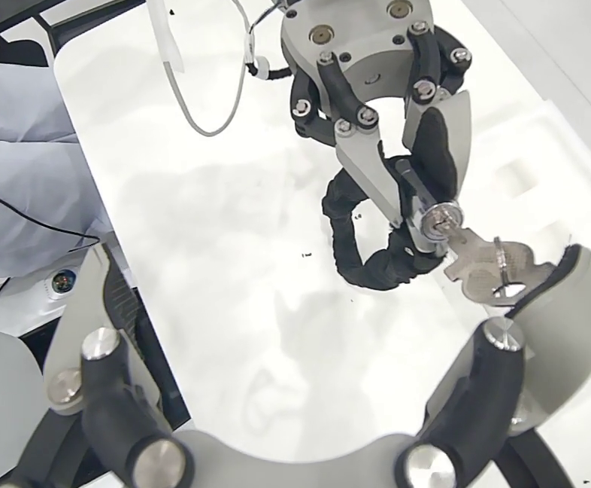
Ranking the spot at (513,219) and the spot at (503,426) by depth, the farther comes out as the spot at (513,219).
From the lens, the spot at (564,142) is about 419 mm away.
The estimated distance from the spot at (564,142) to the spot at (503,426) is 489 mm.
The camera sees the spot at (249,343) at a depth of 442 mm.
